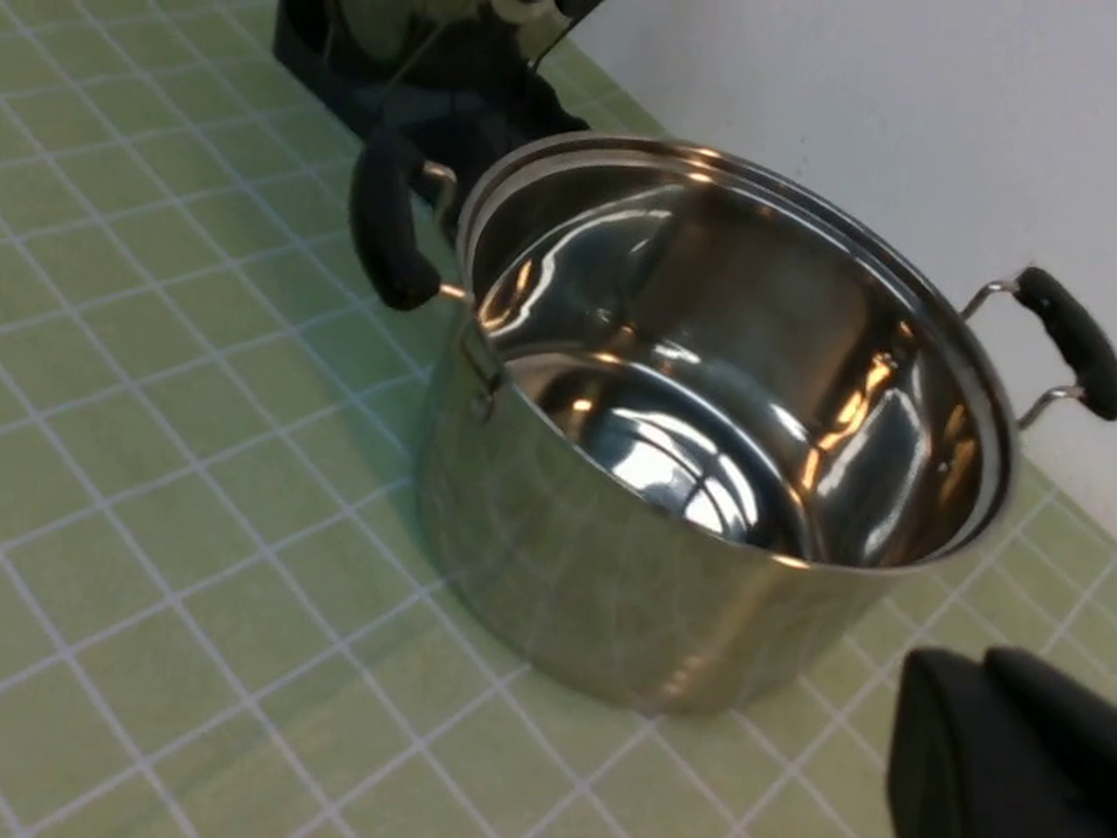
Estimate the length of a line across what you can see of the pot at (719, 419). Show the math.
True size ≈ 24.2 cm
Edge pixels: (733, 157), (733, 704)
Size in the image = 704 - 157 = 547 px
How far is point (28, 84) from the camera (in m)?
0.54
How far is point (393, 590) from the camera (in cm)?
42.9
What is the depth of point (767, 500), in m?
0.53
